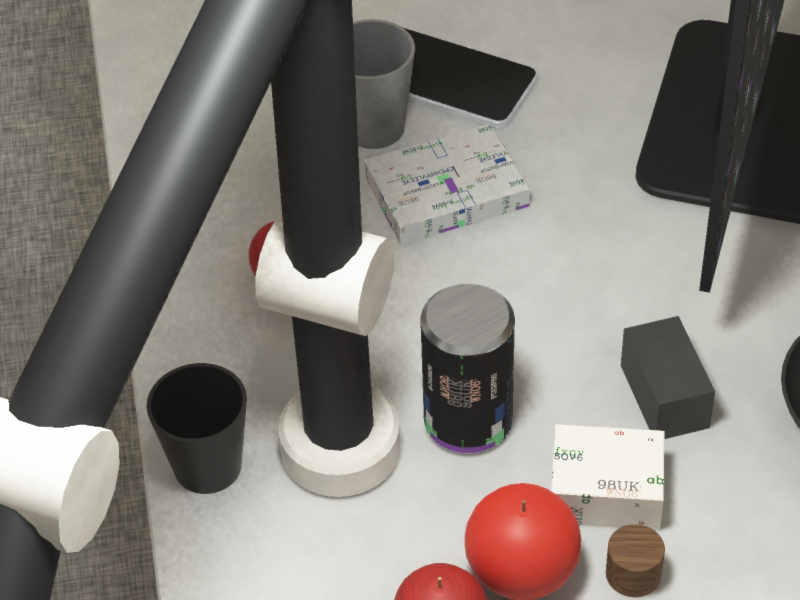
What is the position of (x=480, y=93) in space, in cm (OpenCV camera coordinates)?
(6.9, -17.7, 169.5)

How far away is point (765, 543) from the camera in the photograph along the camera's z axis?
1.39 m

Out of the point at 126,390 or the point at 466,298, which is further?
the point at 126,390

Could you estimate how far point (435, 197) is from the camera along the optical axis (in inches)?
62.82

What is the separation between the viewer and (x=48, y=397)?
102.0cm

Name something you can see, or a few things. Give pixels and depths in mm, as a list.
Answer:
- phone (468, 81): 1705 mm
- cup (196, 415): 1446 mm

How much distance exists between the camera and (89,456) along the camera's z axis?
1016mm

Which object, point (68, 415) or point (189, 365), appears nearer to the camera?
point (68, 415)

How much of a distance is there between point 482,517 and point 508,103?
1.547 feet

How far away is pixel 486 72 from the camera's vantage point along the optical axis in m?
1.71

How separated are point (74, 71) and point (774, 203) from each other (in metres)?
1.35

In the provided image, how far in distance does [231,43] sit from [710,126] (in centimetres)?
69.7

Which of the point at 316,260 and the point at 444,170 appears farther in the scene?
the point at 444,170

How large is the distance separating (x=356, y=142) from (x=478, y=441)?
0.31 meters

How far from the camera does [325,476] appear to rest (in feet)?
4.62

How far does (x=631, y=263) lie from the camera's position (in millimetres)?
1572

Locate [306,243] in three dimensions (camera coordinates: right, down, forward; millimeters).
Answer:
(-59, -36, 1255)

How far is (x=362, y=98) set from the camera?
5.289 feet
